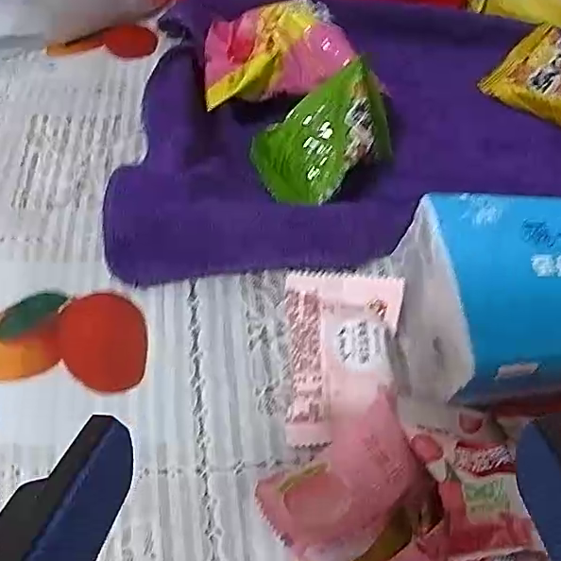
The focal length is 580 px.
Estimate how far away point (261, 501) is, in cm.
18.9
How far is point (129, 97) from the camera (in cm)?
34.0
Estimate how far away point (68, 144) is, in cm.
31.0
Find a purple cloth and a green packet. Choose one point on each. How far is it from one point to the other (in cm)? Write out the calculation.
Purple cloth: pixel (190, 212), depth ≈ 25.0 cm
Green packet: pixel (336, 127), depth ≈ 27.8 cm
Offset in the image plane ≈ 7.9 cm
Depth offset = 27.8 - 25.0 = 2.8 cm
Total distance = sqrt(offset in the image plane^2 + depth offset^2) = sqrt(7.9^2 + 2.8^2) = 8.4 cm
